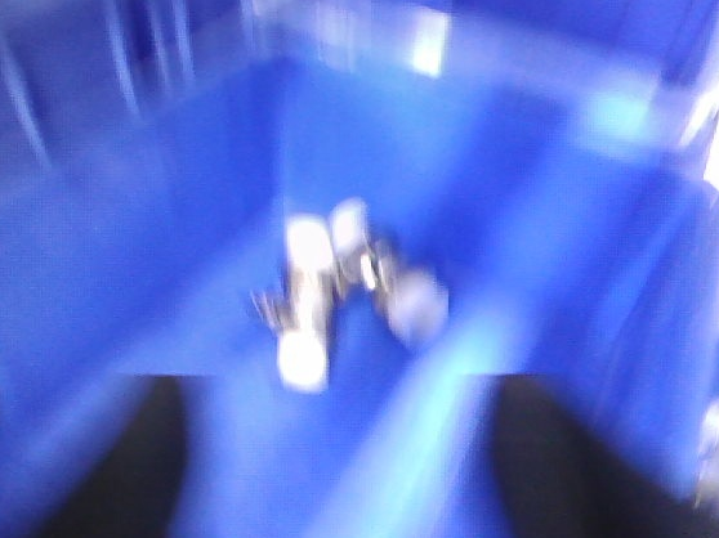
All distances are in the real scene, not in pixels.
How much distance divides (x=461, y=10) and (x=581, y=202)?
0.475 m

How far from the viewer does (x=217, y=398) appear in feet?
1.303

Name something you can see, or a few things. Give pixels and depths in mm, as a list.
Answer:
- blue box (187,268): 446 mm
- valve (340,286): 456 mm

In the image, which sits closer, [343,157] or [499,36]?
[343,157]

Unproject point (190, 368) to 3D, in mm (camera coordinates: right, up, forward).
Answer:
(-109, -64, 412)

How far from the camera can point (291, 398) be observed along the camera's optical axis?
1.309ft

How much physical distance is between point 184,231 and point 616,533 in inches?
15.15

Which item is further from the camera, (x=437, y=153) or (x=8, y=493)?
(x=437, y=153)

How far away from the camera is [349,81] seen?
1.455ft

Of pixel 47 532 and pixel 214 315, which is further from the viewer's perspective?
pixel 214 315

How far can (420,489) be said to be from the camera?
365mm

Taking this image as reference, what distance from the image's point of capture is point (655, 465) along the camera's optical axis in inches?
8.88

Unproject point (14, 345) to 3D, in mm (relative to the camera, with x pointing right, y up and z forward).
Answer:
(-186, -41, 342)

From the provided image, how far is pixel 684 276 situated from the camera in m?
0.325

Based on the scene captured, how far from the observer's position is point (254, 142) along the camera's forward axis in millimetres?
460

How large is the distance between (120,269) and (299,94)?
18.0 cm

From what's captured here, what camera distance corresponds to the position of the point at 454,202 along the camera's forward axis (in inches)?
18.20

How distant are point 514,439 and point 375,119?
375 millimetres
